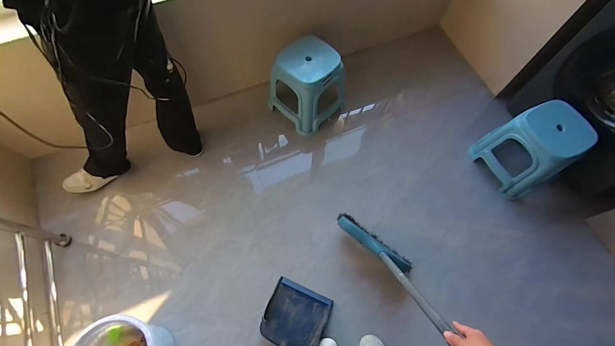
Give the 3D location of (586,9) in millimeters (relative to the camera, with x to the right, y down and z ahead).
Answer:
(1058, -617, 1155)

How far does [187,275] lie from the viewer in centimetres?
120.6

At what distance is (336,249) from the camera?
1.275m

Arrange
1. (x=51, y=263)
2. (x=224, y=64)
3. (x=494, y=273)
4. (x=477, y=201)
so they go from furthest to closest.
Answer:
(x=224, y=64) > (x=477, y=201) > (x=494, y=273) > (x=51, y=263)

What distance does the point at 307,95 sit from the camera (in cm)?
129.2

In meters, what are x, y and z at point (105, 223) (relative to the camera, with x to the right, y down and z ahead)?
(-1.190, 0.301, 1.745)

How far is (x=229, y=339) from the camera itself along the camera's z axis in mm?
1143

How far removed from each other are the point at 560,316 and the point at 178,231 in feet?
7.714

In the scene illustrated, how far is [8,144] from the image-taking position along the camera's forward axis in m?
1.245

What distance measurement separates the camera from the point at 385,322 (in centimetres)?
113.2

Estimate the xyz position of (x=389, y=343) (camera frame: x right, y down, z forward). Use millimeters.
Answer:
(305, 634, 1097)

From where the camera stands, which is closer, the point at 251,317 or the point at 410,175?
the point at 251,317

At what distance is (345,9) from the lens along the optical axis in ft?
5.473

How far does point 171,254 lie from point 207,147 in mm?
1277

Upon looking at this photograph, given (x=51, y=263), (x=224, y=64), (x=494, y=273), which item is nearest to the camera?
(x=51, y=263)

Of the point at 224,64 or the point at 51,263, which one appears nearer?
the point at 51,263

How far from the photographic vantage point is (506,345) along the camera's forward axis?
1.098m

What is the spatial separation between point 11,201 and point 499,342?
197.9cm

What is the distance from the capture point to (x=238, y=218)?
4.299 feet

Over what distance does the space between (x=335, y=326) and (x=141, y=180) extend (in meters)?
1.103

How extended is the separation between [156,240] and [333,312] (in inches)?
64.77

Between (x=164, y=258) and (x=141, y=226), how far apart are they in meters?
0.313

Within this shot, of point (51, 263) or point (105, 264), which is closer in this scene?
point (51, 263)
